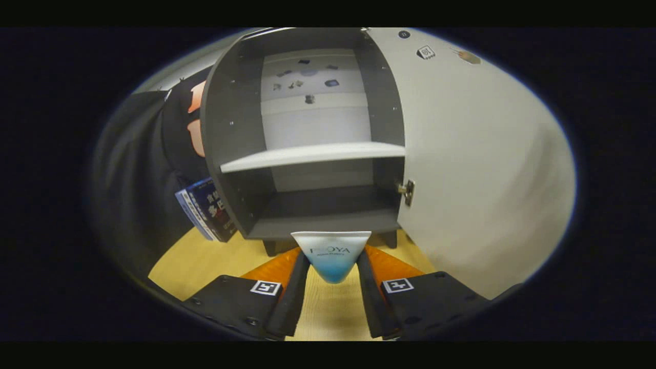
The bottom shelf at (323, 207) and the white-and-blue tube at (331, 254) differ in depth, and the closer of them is the white-and-blue tube.
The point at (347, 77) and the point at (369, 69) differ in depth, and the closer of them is the point at (369, 69).
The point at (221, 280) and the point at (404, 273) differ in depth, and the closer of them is the point at (221, 280).
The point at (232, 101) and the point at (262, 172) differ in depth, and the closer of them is the point at (232, 101).
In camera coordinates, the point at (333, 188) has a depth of 0.629 m.
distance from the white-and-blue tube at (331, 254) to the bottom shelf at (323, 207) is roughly 0.376 m
